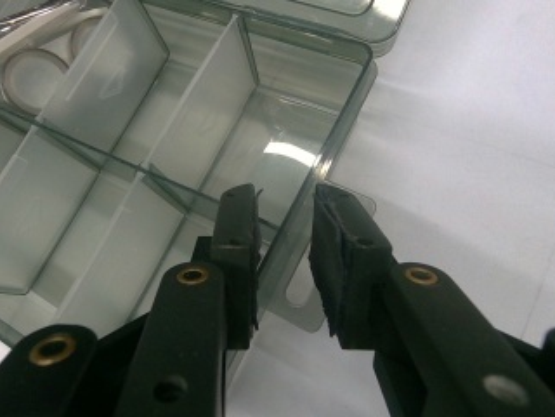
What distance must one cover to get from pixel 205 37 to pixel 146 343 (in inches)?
6.26

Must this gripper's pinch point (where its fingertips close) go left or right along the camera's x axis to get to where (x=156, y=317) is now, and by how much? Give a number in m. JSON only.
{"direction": "left", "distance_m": 0.021}

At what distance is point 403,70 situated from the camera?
158mm

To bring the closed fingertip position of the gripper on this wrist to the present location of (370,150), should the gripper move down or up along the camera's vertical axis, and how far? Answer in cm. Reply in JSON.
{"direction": "up", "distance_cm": 2.9}

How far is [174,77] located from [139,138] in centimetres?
3.4

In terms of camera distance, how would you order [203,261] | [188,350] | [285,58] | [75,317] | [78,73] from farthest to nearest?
[285,58] > [78,73] > [75,317] > [203,261] > [188,350]

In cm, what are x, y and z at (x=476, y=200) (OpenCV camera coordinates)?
(7.0, -0.3, 13.8)

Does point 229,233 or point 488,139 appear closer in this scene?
point 229,233

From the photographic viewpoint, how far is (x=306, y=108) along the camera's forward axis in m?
0.159

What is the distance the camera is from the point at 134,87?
0.534ft

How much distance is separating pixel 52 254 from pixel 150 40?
101 millimetres

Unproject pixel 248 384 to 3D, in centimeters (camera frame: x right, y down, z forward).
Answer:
(-1.0, 6.0, 12.9)

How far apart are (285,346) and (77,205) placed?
106 millimetres

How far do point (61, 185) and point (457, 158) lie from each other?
6.04 inches

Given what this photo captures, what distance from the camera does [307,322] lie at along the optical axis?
0.435 feet

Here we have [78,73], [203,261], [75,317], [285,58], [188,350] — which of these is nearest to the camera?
[188,350]

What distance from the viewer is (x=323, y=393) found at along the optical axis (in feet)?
0.411

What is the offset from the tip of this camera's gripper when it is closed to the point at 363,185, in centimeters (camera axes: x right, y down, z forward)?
(3.1, -1.5, 3.3)

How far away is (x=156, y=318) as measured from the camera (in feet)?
0.193

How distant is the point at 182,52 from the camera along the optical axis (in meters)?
0.176

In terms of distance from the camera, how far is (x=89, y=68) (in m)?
0.138

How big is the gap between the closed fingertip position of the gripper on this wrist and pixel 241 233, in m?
0.038

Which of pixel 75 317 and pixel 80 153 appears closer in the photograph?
pixel 75 317

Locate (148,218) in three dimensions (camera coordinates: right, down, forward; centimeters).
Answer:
(-4.4, 0.3, 12.5)

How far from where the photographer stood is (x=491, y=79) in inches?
5.96

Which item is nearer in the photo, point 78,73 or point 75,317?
point 75,317

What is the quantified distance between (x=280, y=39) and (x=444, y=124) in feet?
0.234
